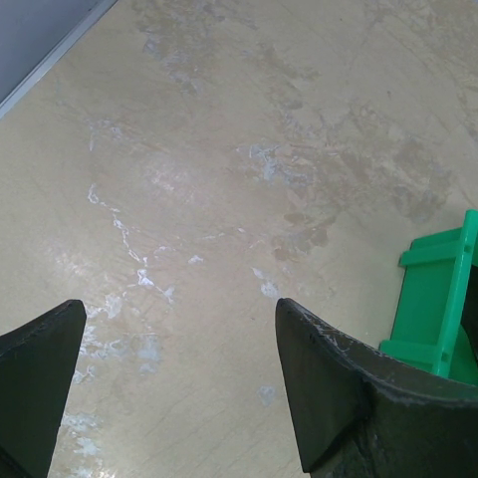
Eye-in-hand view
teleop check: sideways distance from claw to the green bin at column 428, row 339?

right by 196 mm

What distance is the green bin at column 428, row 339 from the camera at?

about 314 mm

